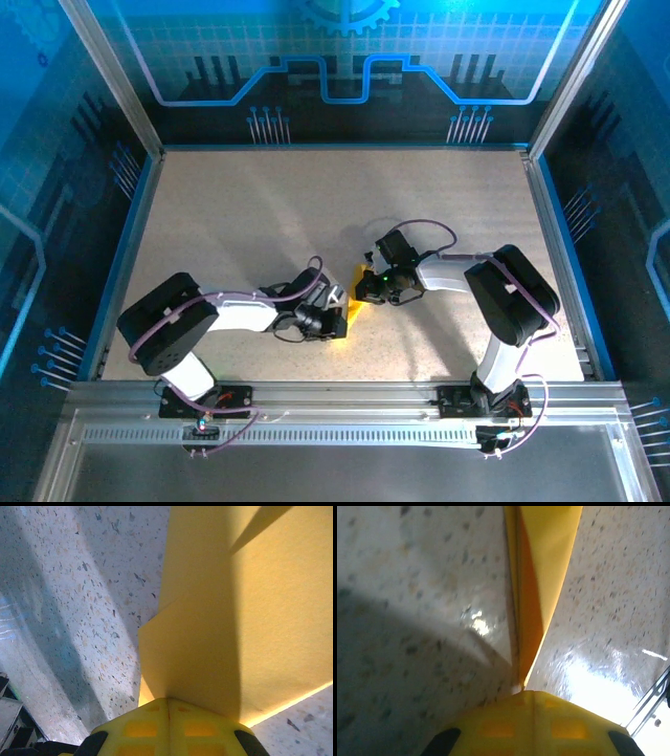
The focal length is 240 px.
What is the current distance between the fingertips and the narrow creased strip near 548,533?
2.5 inches
